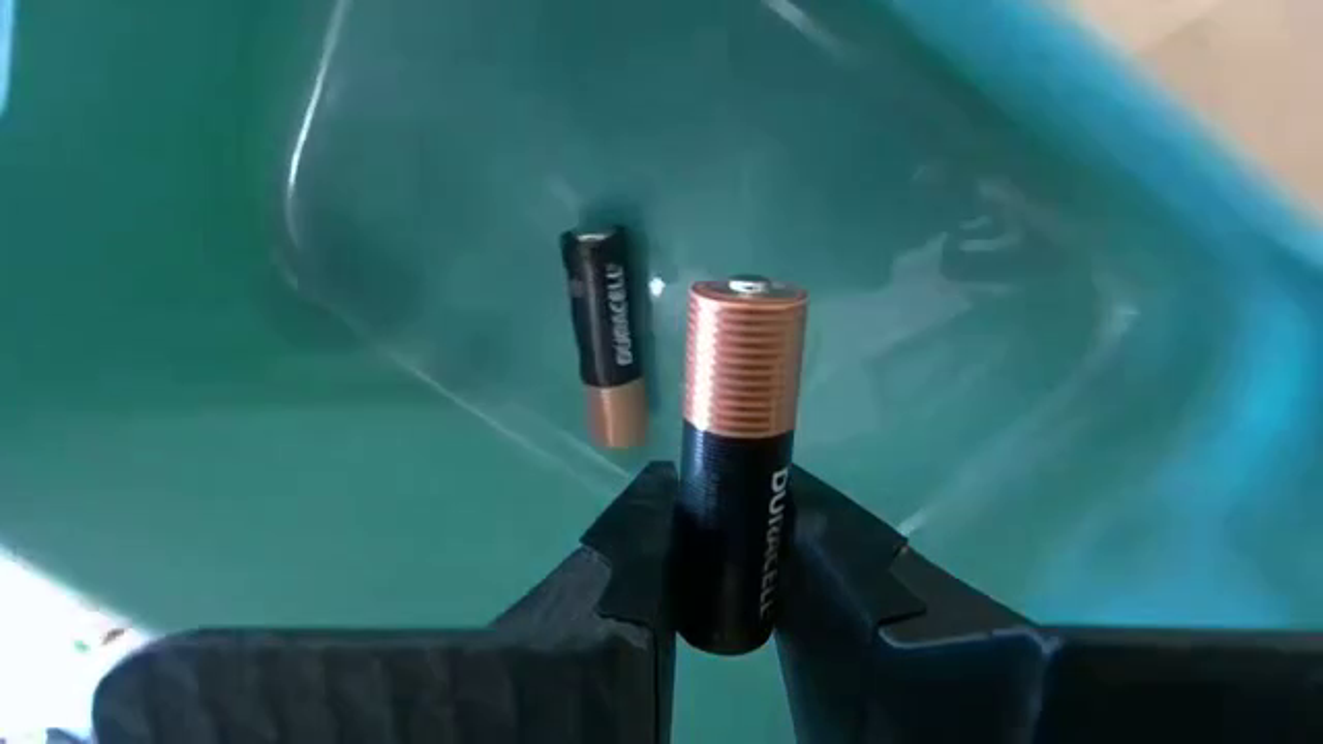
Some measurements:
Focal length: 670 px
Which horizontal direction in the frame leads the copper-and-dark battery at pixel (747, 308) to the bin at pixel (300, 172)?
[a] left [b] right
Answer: a
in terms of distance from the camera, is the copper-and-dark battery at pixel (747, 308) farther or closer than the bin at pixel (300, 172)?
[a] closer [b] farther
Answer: a
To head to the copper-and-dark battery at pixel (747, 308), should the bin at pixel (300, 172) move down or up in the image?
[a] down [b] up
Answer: a
